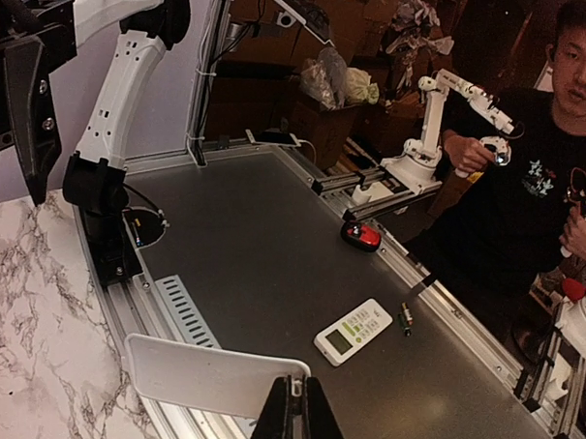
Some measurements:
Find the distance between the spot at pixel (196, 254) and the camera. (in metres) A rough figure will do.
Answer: Around 0.51 m.
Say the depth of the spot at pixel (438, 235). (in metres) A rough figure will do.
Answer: 0.89 m.
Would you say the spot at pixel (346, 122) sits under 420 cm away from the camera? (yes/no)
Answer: yes
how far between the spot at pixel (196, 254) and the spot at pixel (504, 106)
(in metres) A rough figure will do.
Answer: Estimated: 0.83 m.
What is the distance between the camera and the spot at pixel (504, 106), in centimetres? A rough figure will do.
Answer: 72 cm.
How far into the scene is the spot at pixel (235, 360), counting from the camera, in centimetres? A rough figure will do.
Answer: The depth is 10 cm.
